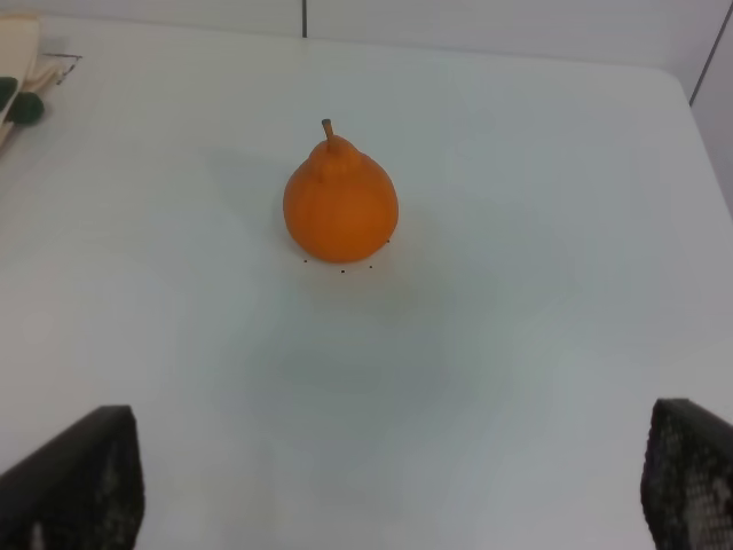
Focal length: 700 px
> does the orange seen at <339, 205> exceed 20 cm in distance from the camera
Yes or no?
Yes
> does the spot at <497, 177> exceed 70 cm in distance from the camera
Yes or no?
No
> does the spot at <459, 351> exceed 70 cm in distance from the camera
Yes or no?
No
